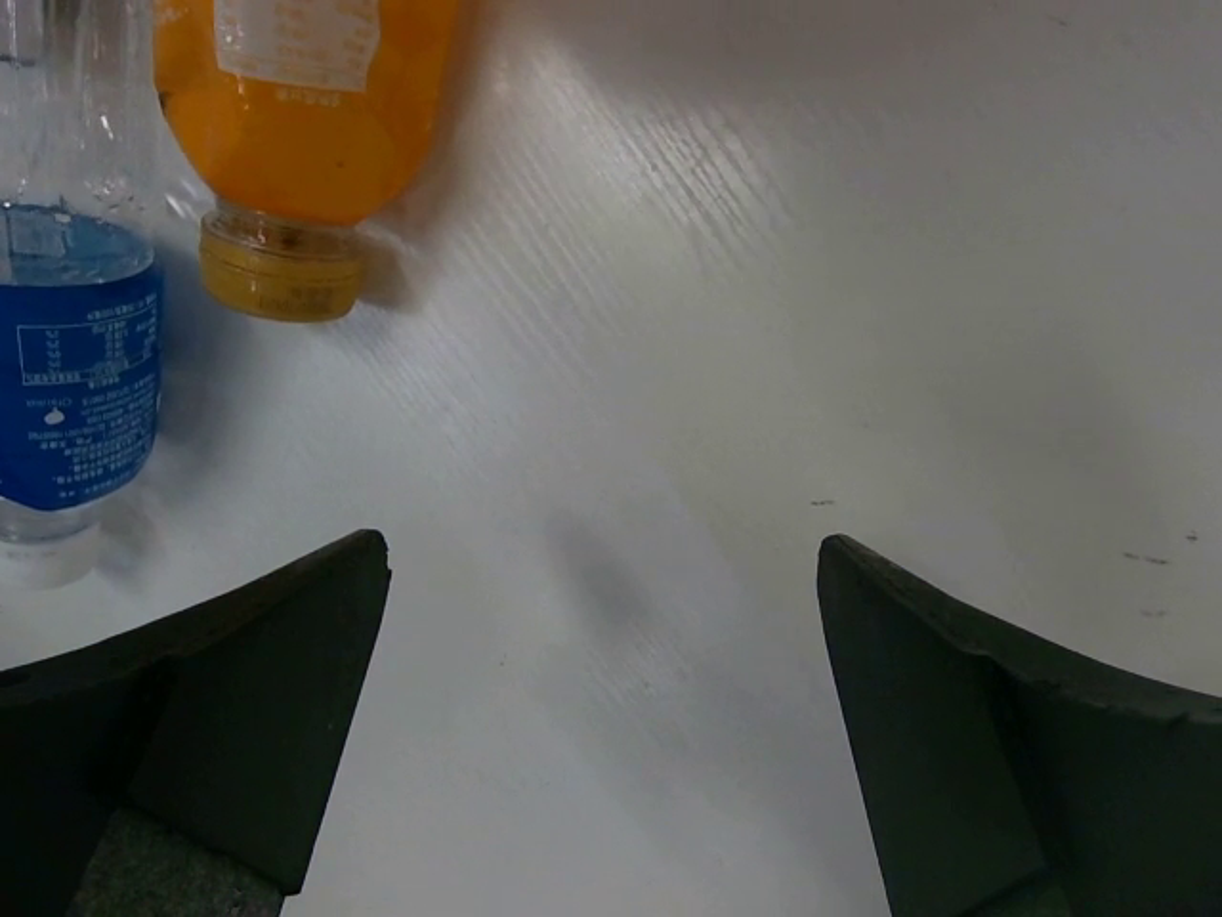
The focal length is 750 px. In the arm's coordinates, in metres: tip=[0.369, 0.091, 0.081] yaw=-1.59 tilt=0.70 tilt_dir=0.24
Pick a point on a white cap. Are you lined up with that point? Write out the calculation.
White cap: pixel (35, 564)
Where the gripper would land if lowered straight down: (658, 477)
Offset right in the image ~ -0.193 m
Offset up in the image ~ -0.032 m
Image right, in the arm's axes = (cos(yaw), sin(yaw)) = (cos(-1.59), sin(-1.59)) = (-0.019, -1.000)
Image up, in the arm's axes = (-sin(yaw), cos(yaw)) = (1.000, -0.019)
Move = offset right * image right + offset up * image up = -0.193 * (-0.019, -1.000) + (-0.032) * (1.000, -0.019) = (-0.028, 0.194) m
New position = tip + move = (0.369, 0.091) + (-0.028, 0.194) = (0.341, 0.285) m
Distance to move = sqrt((-0.028)**2 + 0.194**2) = 0.196 m
Lined up (within 0.02 m)? 0.196 >= 0.02, so no
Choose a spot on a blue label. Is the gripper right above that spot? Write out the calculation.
Blue label: pixel (79, 344)
Where the gripper would land if lowered straight down: (658, 477)
Offset right in the image ~ -0.143 m
Offset up in the image ~ 0.038 m
Image right, in the arm's axes = (cos(yaw), sin(yaw)) = (cos(-1.59), sin(-1.59)) = (-0.019, -1.000)
Image up, in the arm's axes = (-sin(yaw), cos(yaw)) = (1.000, -0.019)
Move = offset right * image right + offset up * image up = -0.143 * (-0.019, -1.000) + 0.038 * (1.000, -0.019) = (0.041, 0.142) m
New position = tip + move = (0.369, 0.091) + (0.041, 0.142) = (0.410, 0.233) m
Distance to move = sqrt(0.041**2 + 0.142**2) = 0.148 m
Lined up (within 0.02 m)? 0.148 >= 0.02, so no
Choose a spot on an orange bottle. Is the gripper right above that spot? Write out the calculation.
Orange bottle: pixel (298, 104)
Where the gripper would land if lowered straight down: (658, 477)
Offset right in the image ~ -0.071 m
Offset up in the image ~ 0.091 m
Image right, in the arm's axes = (cos(yaw), sin(yaw)) = (cos(-1.59), sin(-1.59)) = (-0.019, -1.000)
Image up, in the arm's axes = (-sin(yaw), cos(yaw)) = (1.000, -0.019)
Move = offset right * image right + offset up * image up = -0.071 * (-0.019, -1.000) + 0.091 * (1.000, -0.019) = (0.092, 0.069) m
New position = tip + move = (0.369, 0.091) + (0.092, 0.069) = (0.461, 0.160) m
Distance to move = sqrt(0.092**2 + 0.069**2) = 0.115 m
Lined up (within 0.02 m)? 0.115 >= 0.02, so no
